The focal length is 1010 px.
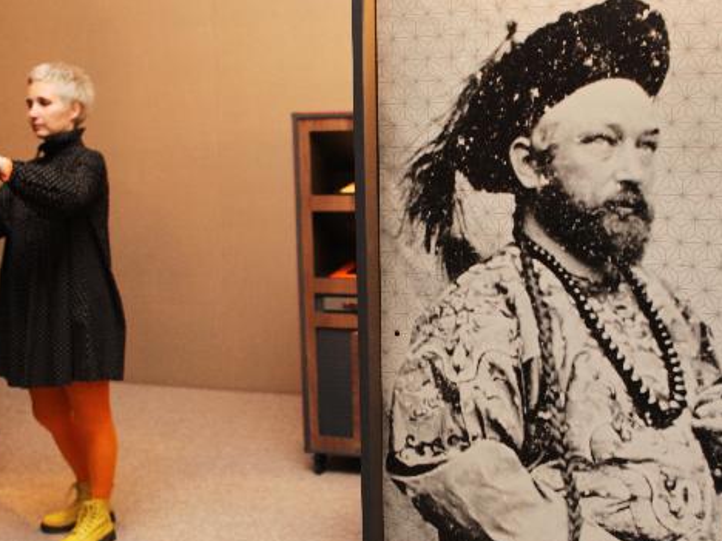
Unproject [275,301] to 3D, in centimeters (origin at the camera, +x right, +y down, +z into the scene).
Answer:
(-46, 17, 541)

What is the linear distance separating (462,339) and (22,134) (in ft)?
16.7

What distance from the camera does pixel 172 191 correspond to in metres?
5.51

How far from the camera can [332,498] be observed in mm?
3895

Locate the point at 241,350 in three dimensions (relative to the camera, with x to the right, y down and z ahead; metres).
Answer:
(-0.65, 0.44, 5.50)

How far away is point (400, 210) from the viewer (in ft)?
3.99

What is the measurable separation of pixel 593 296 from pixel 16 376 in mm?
2535

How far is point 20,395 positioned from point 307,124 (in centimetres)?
255

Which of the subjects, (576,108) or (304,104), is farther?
(304,104)

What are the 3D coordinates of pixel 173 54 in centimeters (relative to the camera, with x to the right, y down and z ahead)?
(-98, -113, 538)

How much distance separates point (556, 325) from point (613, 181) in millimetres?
179

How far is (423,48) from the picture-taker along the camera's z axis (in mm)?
1167

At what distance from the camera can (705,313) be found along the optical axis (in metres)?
1.09

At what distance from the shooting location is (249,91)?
207 inches

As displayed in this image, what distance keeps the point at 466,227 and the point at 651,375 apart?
271 mm

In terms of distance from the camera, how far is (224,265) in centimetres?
548

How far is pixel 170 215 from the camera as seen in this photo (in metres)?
5.53

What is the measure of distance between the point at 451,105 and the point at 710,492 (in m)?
0.53

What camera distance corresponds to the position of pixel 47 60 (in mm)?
5723

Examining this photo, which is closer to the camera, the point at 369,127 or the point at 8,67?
the point at 369,127
